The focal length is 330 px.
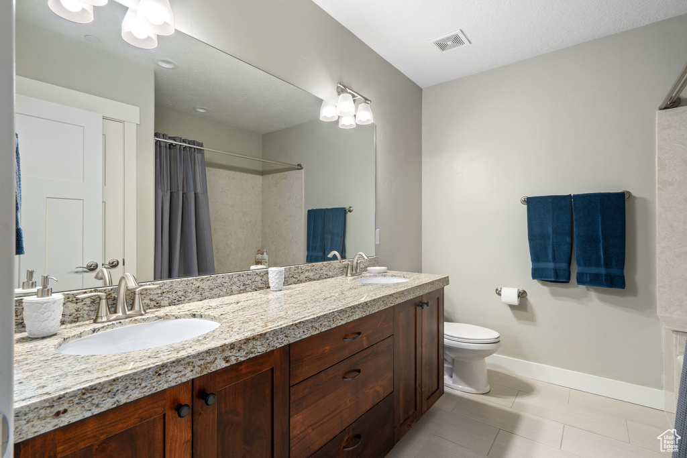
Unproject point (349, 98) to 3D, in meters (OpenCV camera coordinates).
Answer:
(0.04, -0.85, 2.13)

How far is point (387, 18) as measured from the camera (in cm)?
215

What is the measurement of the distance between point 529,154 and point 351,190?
1.52 m

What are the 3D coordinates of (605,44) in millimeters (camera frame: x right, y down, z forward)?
(1875, -1321, 2342)

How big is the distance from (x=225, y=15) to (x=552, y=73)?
2409 mm

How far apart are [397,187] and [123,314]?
2.19m

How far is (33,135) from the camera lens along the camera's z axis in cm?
96

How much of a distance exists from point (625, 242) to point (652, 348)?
717 millimetres

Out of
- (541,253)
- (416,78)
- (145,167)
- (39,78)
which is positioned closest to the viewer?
(39,78)

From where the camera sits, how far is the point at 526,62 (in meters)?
2.65

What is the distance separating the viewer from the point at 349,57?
2281mm

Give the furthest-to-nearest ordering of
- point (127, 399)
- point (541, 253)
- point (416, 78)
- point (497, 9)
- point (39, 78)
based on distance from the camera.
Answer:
point (416, 78) > point (541, 253) > point (497, 9) > point (39, 78) > point (127, 399)

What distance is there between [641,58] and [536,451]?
2.58 metres

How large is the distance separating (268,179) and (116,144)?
0.66 m

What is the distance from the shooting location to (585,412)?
2.10 m

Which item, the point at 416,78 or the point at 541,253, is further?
the point at 416,78

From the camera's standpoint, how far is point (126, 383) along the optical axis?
64cm

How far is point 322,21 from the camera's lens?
2061 millimetres

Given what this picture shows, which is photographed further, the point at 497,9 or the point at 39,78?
the point at 497,9

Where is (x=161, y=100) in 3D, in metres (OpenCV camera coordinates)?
(-0.71, -0.50, 1.28)

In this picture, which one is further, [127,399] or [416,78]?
[416,78]

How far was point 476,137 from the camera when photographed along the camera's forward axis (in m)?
2.87

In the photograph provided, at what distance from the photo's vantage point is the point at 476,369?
236 centimetres
